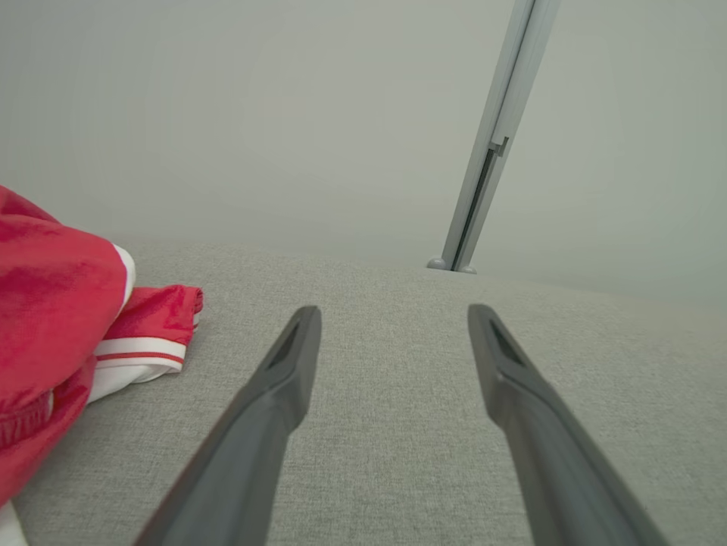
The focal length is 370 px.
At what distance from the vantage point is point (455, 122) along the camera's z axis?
2.143 ft

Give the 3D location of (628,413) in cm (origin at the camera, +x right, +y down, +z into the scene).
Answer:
(20.5, 10.9, 26.1)

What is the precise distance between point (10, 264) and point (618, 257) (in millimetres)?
923

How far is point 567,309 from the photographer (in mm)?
404

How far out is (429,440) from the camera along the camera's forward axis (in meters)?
0.222

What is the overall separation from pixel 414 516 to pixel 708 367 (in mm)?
367

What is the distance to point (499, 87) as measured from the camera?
0.625m

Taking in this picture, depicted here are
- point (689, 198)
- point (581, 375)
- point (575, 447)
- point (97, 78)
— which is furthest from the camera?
point (689, 198)

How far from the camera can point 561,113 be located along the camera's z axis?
2.060 feet

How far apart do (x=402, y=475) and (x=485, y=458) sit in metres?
0.054

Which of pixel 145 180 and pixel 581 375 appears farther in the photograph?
pixel 145 180

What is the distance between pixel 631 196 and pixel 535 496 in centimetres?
83.3

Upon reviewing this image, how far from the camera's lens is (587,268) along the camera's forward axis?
0.772 m

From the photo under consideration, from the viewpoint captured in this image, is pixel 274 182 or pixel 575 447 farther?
pixel 274 182

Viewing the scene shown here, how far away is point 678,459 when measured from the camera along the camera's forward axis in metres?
0.227

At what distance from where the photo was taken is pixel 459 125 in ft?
2.151

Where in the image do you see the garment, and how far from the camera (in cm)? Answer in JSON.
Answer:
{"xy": [2, 325], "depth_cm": 18.1}

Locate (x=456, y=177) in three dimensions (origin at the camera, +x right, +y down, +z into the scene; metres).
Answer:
(0.177, -0.181, 0.702)
